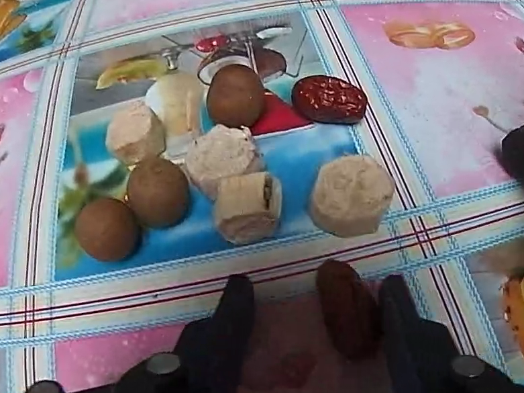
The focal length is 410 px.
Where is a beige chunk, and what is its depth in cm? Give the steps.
Pixel: (353, 189)
Edges: (336, 234), (367, 156)
Size in the image = √((367 - 336)² + (234 - 156)²) = 84 px
Real size ≈ 2.8 cm
Distance from the camera = focal length × real size / size in the image = 410 × 2.8 / 84 = 13.7 cm
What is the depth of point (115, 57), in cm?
18.8
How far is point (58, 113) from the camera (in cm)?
16.8
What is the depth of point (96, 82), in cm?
17.8
